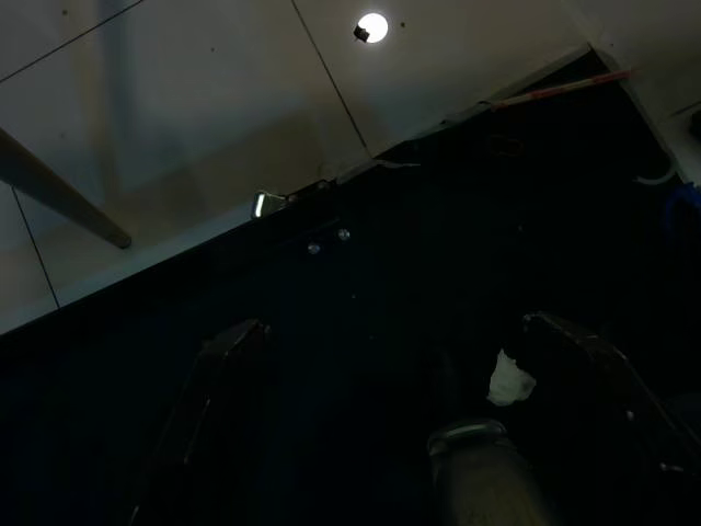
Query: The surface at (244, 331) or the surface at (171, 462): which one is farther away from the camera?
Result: surface at (244, 331)
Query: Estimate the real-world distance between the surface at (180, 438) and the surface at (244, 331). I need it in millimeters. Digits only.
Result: 30
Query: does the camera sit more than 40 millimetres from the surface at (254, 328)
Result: yes
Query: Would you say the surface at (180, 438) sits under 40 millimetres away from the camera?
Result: no
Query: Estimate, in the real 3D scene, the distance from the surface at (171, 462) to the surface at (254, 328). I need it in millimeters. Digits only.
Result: 39
